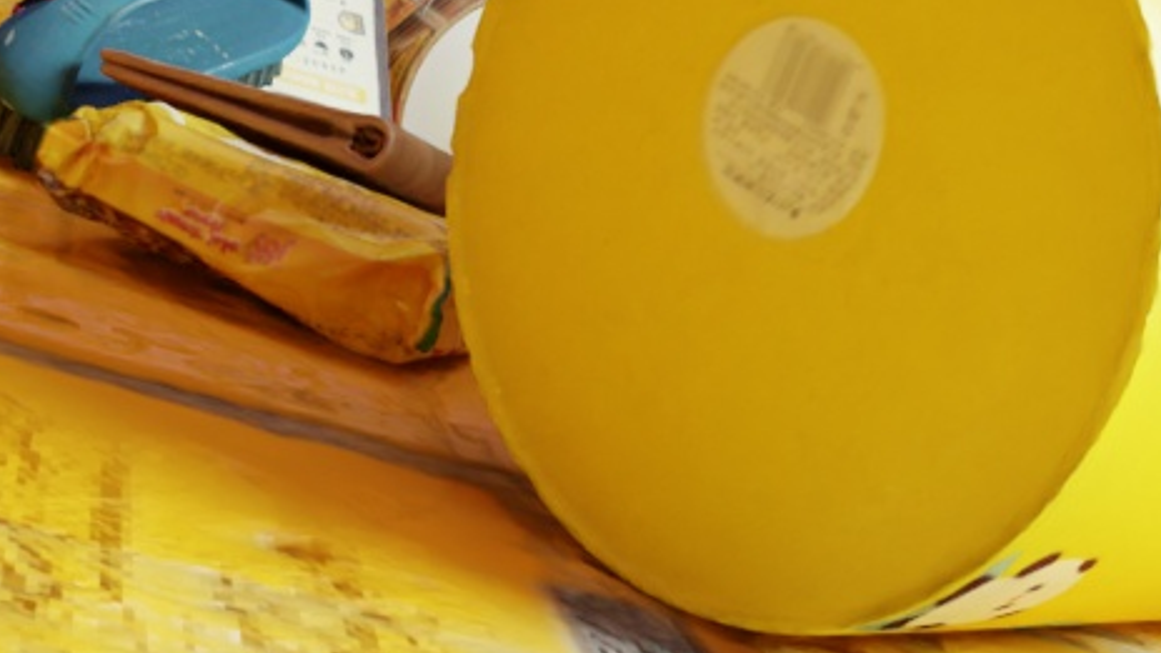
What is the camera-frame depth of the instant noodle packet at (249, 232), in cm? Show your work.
Opposite edges: (37, 152), (459, 325)
Actual size parallel to the image plane ≈ 13.2 cm
Size in the image = √((459 − 37)² + (325 − 152)²) = 456 px
Focal length ≈ 2300 px
Distance = focal length × actual size / size in the image = 2300 × 13.2 / 456 = 66.6 cm
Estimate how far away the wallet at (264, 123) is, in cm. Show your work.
Opposite edges: (106, 50), (447, 186)
Actual size parallel to the image plane ≈ 11.9 cm
Size in the image = √((447 − 106)² + (186 − 50)²) = 367 px
Distance = focal length × actual size / size in the image = 2300 × 11.9 / 367 = 74.6 cm
